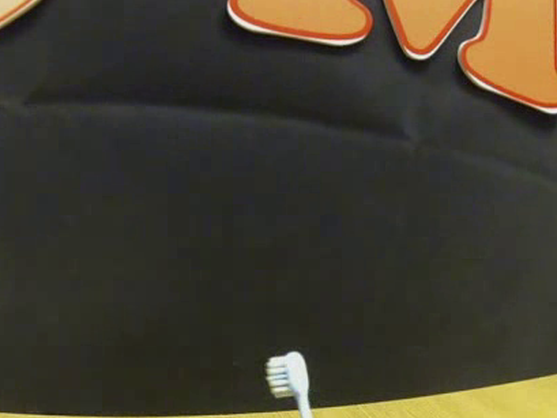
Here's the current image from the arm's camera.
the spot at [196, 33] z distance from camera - 0.14 m
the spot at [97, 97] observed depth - 0.14 m
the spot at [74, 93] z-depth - 0.14 m
